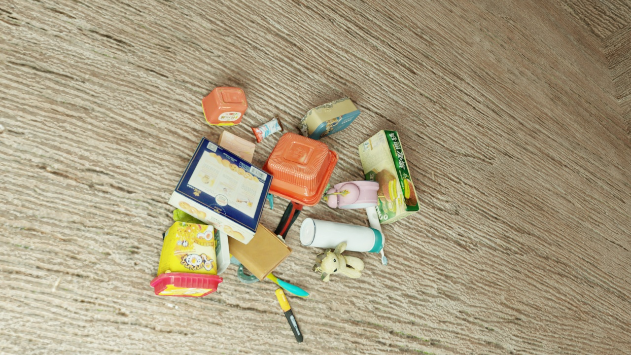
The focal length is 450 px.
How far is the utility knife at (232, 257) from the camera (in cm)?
93.9
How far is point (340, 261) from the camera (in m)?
1.03
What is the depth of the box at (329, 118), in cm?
123.5
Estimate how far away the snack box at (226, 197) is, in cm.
94.6
